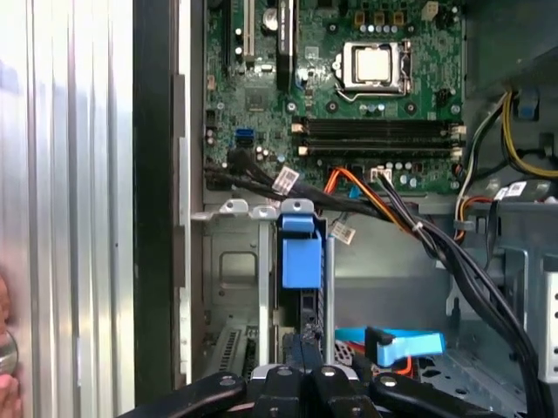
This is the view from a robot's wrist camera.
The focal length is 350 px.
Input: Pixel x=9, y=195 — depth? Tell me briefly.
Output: Close to 337 mm.
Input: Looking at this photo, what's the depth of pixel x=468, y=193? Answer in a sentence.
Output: The depth is 339 mm.
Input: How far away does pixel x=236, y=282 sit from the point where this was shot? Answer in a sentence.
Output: That's 341 mm.
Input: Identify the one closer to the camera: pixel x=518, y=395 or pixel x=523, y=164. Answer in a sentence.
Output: Pretty sure it's pixel x=518, y=395.
